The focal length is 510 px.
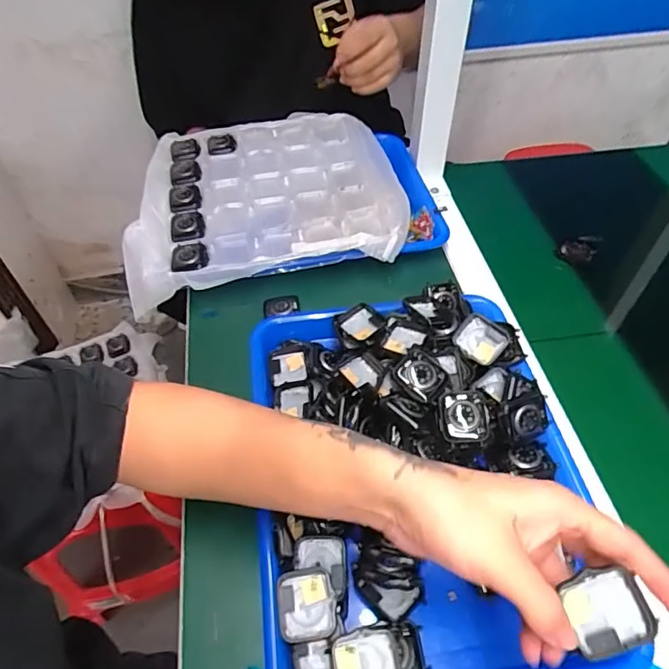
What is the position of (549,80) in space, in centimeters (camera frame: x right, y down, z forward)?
(51.8, -61.1, 122.5)

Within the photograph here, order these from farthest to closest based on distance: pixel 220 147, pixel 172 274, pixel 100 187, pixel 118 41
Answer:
1. pixel 100 187
2. pixel 118 41
3. pixel 220 147
4. pixel 172 274

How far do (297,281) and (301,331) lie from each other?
0.072 meters

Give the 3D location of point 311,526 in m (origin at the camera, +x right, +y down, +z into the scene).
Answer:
(-0.017, 0.141, 0.373)

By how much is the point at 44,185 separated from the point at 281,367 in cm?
113.1

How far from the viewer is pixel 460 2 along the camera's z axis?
524 mm

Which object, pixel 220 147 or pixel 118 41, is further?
pixel 118 41

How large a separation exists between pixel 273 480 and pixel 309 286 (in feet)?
0.917

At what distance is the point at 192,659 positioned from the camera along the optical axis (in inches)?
13.80

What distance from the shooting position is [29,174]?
125.5 cm

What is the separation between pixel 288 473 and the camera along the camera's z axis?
31.1cm

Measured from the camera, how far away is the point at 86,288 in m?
1.485

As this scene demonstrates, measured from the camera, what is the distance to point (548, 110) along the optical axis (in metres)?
1.315

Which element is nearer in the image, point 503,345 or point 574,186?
point 503,345

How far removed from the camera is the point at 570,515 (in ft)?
0.855

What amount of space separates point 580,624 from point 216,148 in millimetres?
647

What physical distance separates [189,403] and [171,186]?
377mm

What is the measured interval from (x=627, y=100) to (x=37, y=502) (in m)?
1.537

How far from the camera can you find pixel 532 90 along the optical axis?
1.247m

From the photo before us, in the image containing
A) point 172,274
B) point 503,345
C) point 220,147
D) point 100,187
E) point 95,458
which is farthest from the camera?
point 100,187

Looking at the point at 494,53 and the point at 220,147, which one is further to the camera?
the point at 494,53

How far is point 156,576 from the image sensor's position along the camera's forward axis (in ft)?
3.013

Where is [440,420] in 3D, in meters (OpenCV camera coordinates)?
(0.084, 0.068, 0.401)
